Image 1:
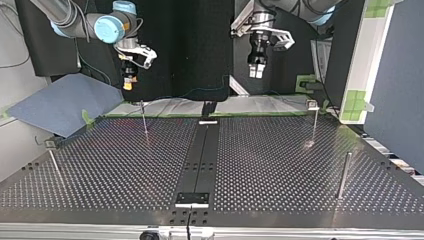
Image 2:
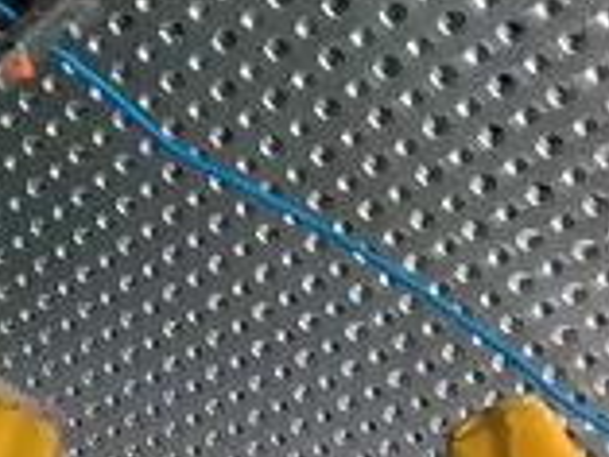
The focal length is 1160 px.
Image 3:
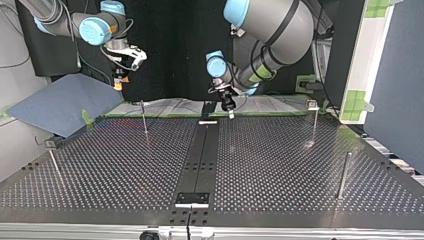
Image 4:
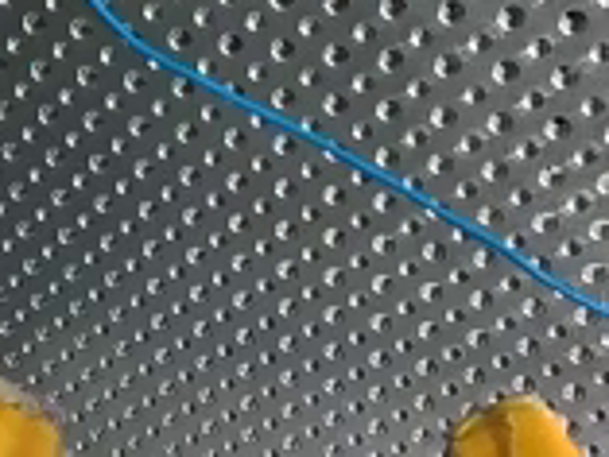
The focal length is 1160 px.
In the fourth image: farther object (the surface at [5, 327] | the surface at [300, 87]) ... the surface at [5, 327]
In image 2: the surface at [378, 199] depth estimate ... 17.6 inches
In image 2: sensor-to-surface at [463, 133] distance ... 16.6 inches
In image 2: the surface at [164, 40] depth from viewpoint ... 17.0 inches
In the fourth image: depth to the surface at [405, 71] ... 16.6 inches
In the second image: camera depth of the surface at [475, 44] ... 15.9 inches
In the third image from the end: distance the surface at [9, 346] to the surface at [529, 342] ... 9.3 inches
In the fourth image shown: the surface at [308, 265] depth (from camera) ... 18.9 inches
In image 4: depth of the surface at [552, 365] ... 18.9 inches
